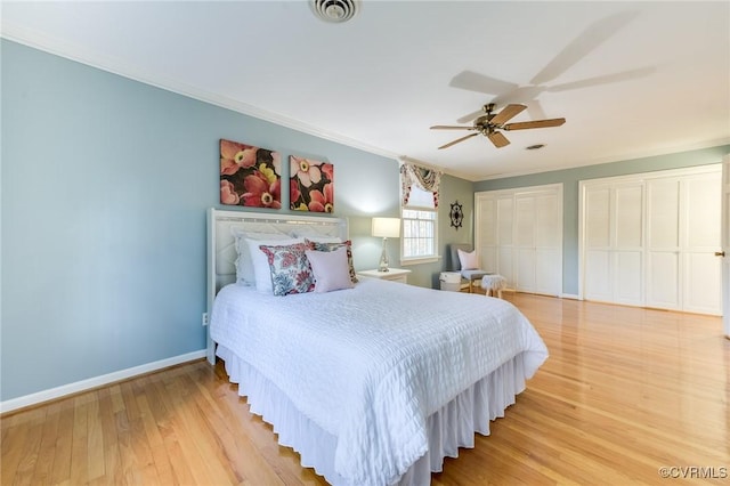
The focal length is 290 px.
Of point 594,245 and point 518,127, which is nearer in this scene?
point 518,127

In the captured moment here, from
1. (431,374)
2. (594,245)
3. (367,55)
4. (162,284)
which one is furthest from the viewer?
(594,245)

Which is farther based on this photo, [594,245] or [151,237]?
[594,245]

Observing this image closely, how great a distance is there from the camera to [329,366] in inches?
49.4

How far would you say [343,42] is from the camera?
1.90m

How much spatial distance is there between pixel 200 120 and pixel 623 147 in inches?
216

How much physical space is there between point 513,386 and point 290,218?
248 cm

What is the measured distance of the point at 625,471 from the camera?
1386 mm

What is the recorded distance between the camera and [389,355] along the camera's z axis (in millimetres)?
1162

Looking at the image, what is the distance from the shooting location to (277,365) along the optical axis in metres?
1.56

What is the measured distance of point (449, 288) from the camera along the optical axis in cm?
500

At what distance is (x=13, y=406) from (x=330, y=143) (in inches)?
133

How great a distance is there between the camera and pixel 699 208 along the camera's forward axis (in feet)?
13.1

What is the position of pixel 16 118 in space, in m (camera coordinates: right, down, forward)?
(-2.21, -0.79, 1.82)

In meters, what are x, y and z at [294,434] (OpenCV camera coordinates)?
(-0.37, 1.01, 1.51)

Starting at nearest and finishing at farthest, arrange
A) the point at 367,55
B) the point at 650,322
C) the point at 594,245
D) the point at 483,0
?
the point at 483,0
the point at 367,55
the point at 650,322
the point at 594,245

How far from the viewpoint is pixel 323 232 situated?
333 centimetres

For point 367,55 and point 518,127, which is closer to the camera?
point 367,55

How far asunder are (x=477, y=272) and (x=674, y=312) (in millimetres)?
2737

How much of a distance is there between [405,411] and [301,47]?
2.22 m

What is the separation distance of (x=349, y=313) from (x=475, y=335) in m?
0.71

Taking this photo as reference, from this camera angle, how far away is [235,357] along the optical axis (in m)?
2.17

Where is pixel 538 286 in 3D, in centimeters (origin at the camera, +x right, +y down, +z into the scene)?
(333, 84, 548)
